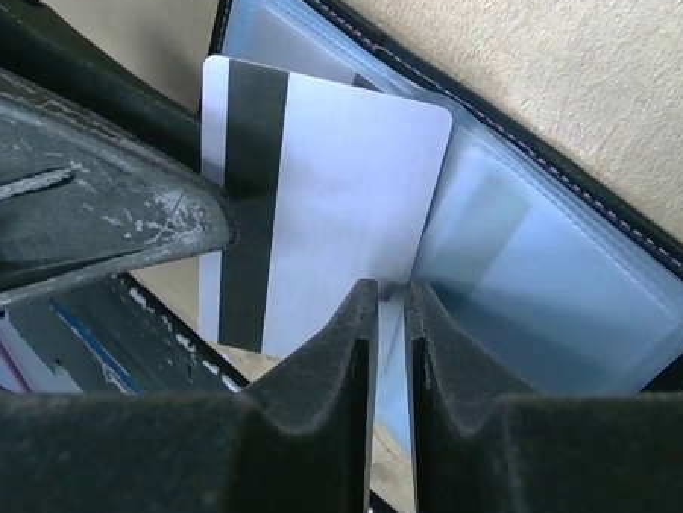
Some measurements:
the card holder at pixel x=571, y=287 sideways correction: 3.9 cm to the right
